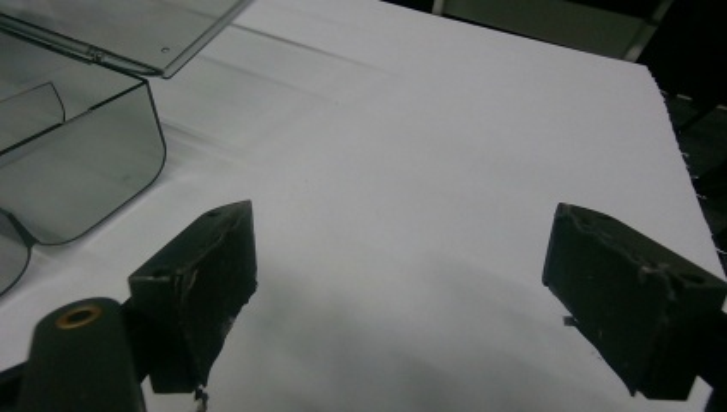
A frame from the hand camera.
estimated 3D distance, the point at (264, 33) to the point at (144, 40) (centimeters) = 8.6
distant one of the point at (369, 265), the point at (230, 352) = point at (369, 265)
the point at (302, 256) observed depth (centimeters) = 15.0
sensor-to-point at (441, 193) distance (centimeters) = 18.6
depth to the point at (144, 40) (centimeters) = 26.4
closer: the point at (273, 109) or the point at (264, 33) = point at (273, 109)
